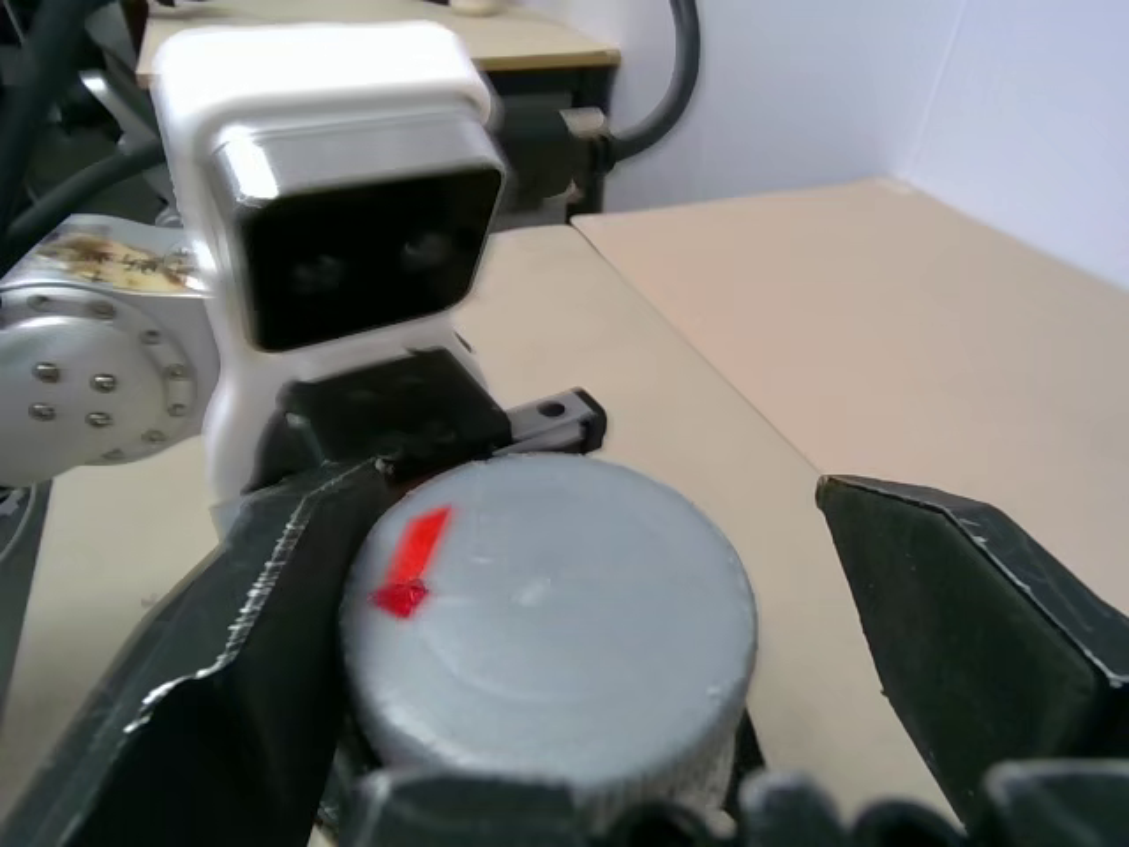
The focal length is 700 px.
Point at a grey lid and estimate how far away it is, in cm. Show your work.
Pixel: (577, 643)
Endpoints: (349, 584), (752, 664)
Apparent size = √((752 − 349)² + (664 − 584)²) = 411 px
Physical size ≈ 4.5 cm
Distance = focal length × physical size ÷ apparent size = 700 × 4.5 ÷ 411 = 7.7 cm
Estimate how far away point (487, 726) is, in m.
0.07
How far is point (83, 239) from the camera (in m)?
0.17
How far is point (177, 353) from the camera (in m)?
0.17
